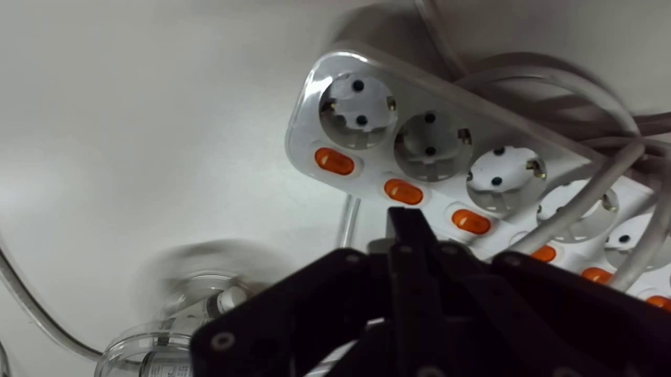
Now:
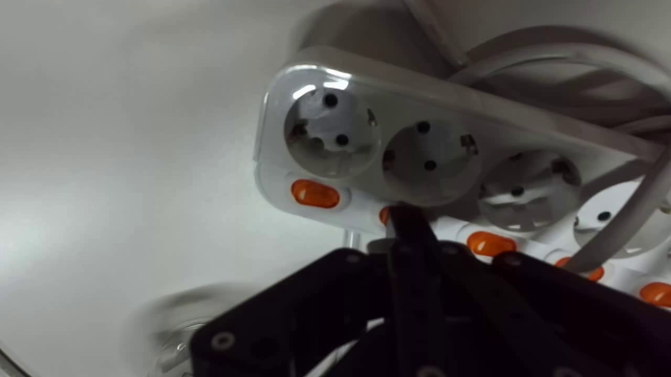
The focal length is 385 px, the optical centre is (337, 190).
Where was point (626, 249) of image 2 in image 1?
[574, 236]
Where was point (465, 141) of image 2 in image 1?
[461, 134]
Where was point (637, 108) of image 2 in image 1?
[595, 127]
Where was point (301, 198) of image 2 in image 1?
[322, 163]
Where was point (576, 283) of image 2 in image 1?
on the gripper
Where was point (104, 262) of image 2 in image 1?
[131, 208]
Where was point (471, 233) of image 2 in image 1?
[456, 210]
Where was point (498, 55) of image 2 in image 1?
[491, 70]
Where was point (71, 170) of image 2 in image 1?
[118, 122]
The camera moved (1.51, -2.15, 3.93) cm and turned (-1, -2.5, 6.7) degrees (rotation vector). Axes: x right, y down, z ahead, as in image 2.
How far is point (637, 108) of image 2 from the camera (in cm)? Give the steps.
Same point in image 1: (595, 127)
Lens distortion: small
Corrected for the turn = (595, 127) rotated by (1, 2.5, -6.7) degrees = (611, 86)
Parallax in x = 611 - 637 = -26 px
Pixels from centre = 611 - 337 = 274 px
Depth = (focal length * move right - pixels from centre * move ahead) / parallax = (385 * 1.51 - 274 * 3.93) / (-26) = (581.35 - 1076.82) / (-26) = -495.47 / (-26) = 19.1 cm
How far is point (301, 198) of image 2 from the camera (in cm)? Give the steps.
Same point in image 1: (322, 163)
Lens distortion: small
Corrected for the turn = (322, 163) rotated by (1, 2.5, -6.7) degrees = (335, 157)
Parallax in y = 157 - 198 = -41 px
Pixels from centre = 157 - 190 = -33 px
Depth = (focal length * move down - pixels from centre * move ahead) / parallax = (385 * (-2.15) - (-33) * 3.93) / (-41) = (-827.75 - (-129.69)) / (-41) = -698.06 / (-41) = 17.0 cm
